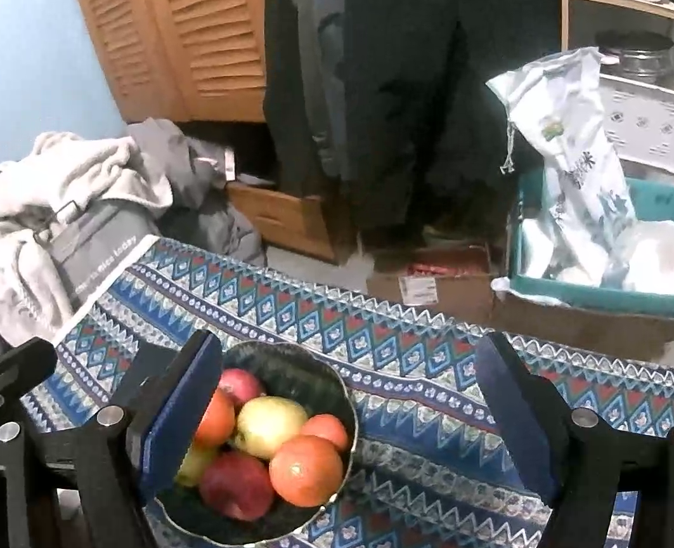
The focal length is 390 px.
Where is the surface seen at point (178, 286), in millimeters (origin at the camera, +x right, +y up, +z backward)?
(-253, -23, -590)

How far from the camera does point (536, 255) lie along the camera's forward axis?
564 millimetres

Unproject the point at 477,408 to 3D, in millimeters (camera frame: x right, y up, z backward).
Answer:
(144, -142, -374)

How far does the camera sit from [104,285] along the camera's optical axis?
0.614 meters

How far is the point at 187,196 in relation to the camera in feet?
2.975

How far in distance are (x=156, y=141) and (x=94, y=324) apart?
1.621 feet

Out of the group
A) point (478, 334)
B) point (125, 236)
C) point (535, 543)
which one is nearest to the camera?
point (535, 543)

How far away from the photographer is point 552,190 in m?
0.505

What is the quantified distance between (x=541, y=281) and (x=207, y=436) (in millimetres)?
456

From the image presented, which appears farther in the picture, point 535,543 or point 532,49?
point 532,49

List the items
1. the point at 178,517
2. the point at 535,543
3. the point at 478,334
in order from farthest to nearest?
1. the point at 478,334
2. the point at 178,517
3. the point at 535,543

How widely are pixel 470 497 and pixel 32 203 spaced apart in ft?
2.669

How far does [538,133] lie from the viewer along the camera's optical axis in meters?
0.451

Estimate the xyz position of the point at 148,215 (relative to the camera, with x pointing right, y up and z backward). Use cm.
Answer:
(-37.0, 10.7, -69.8)

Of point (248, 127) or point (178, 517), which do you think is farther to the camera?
point (248, 127)

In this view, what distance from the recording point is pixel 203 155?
3.360 feet

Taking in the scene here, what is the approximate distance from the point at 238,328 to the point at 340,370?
16.3 centimetres

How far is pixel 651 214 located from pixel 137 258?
0.961m

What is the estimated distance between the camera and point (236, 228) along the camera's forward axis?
1.077 metres

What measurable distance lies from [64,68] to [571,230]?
1.392 m

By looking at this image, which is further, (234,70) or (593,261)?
(234,70)

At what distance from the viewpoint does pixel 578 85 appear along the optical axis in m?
0.467

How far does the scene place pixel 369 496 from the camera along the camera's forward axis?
32.2cm
